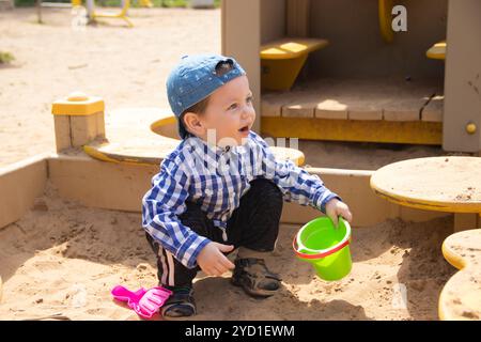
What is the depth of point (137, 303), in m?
2.472
